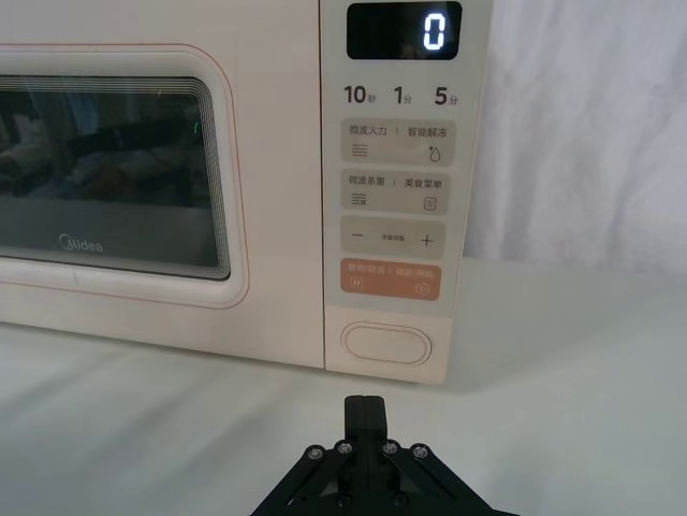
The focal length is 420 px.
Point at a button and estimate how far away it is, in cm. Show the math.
Location: (386, 344)
Opposite edges: (341, 338), (430, 349)
Size in pixels = √((430 - 341)² + (349 - 338)²) = 90 px
Actual size ≈ 5.6 cm
Distance = focal length · actual size / size in pixels = 420 · 5.6 / 90 = 26.1 cm
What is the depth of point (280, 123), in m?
0.23
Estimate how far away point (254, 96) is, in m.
0.22
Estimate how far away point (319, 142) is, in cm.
22.4
